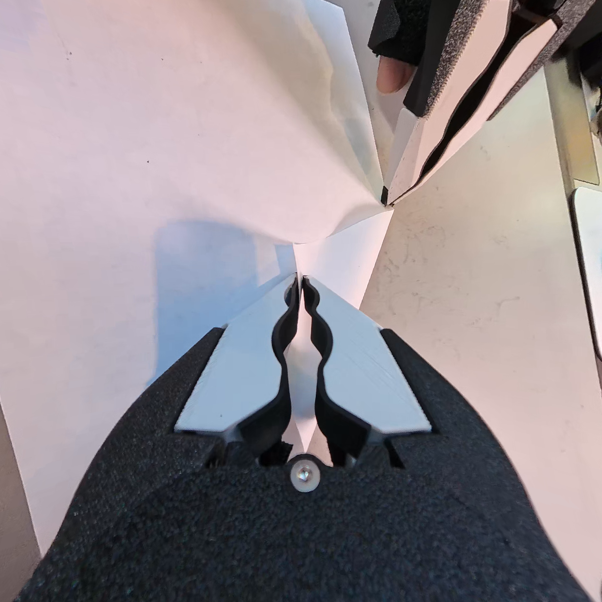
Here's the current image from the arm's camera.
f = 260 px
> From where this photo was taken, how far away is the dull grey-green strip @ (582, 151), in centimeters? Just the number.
35.9
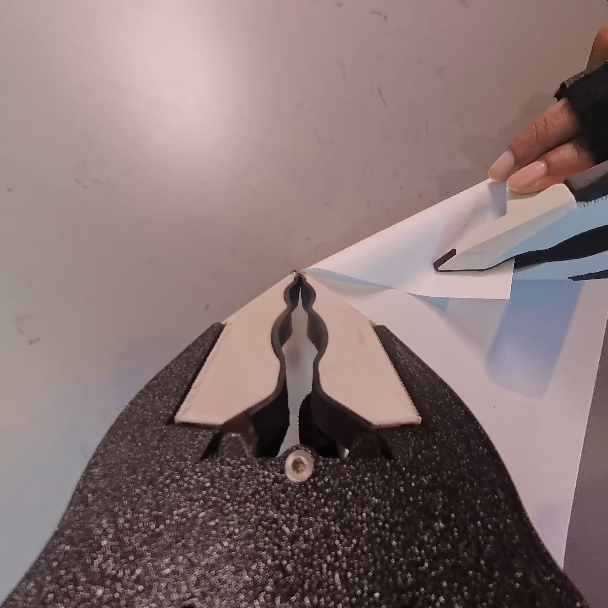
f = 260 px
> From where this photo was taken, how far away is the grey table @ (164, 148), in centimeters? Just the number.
14.8
